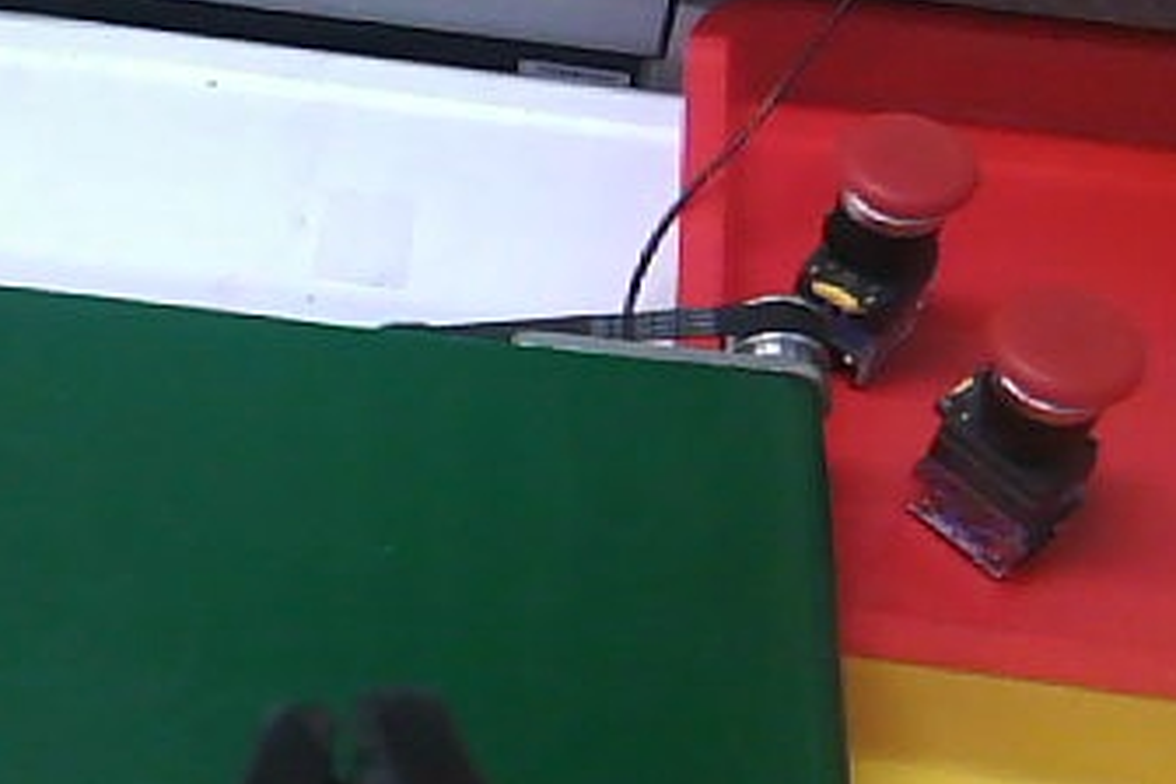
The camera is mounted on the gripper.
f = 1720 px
<question>Ignore everything else; how wide is the red button at <1069, 351> (centimeters)? Format: JSON</question>
<answer>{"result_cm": 3.4}</answer>
<question>Please tell me the depth of the red button at <1069, 351> as seen from the camera. Report lengths in centimeters. Format: JSON</question>
<answer>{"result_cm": 42.2}</answer>
